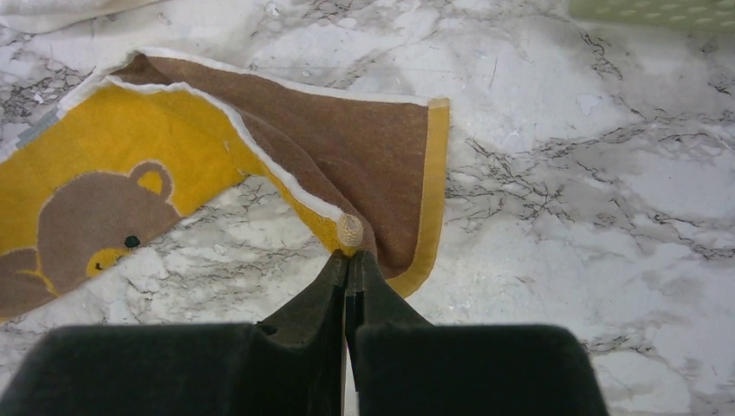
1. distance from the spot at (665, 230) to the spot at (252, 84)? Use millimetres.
319 millimetres
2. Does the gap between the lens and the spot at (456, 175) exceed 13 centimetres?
Yes
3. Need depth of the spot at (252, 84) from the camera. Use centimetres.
27.7 centimetres
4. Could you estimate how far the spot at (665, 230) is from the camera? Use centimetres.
26.8 centimetres
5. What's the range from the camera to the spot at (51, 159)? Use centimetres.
30.5 centimetres
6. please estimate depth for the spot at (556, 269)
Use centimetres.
28.1 centimetres
